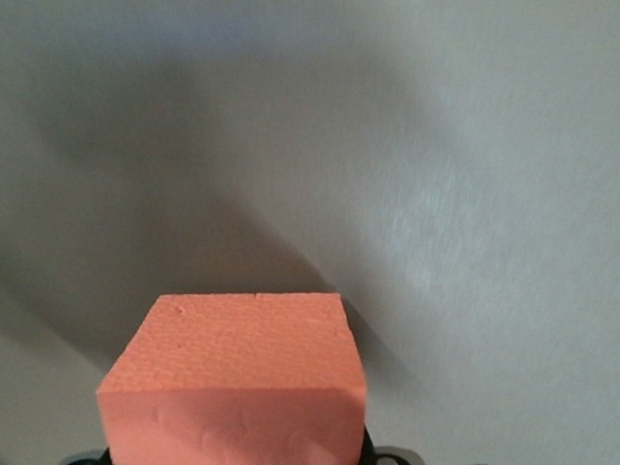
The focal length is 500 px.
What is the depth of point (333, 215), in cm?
16.8
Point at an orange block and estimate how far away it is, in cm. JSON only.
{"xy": [232, 401], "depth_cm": 11.5}
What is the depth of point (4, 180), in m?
0.172
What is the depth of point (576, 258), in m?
0.166
